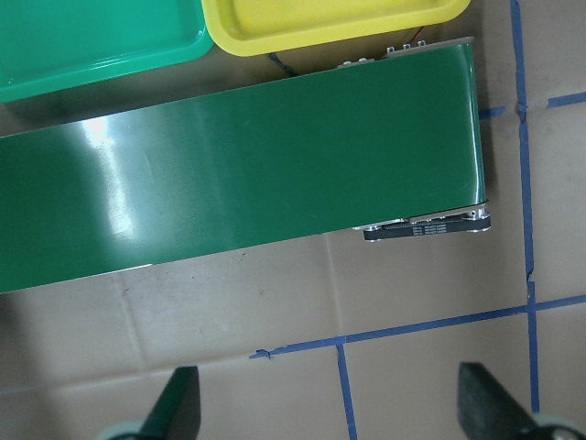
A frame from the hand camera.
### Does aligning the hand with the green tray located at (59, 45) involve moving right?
No

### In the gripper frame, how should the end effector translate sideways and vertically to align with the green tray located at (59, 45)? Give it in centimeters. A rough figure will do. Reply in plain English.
The in-plane displacement from the gripper axis to the green tray located at (59, 45) amounts to 26 centimeters to the left and 21 centimeters up.

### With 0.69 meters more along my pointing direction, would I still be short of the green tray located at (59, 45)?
No

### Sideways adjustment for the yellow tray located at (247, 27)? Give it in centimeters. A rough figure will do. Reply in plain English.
Lining my fingers up with the yellow tray located at (247, 27) takes a sideways move of 6 centimeters to the left.

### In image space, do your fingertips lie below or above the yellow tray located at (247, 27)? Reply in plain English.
The fingertips appear below the yellow tray located at (247, 27) in the image.

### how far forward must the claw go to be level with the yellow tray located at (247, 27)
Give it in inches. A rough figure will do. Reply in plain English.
For the fingertips to be even with the yellow tray located at (247, 27), the arm must advance 12 inches.

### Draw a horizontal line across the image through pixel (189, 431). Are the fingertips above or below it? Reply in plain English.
In the image, the fingertips are above pixel (189, 431).

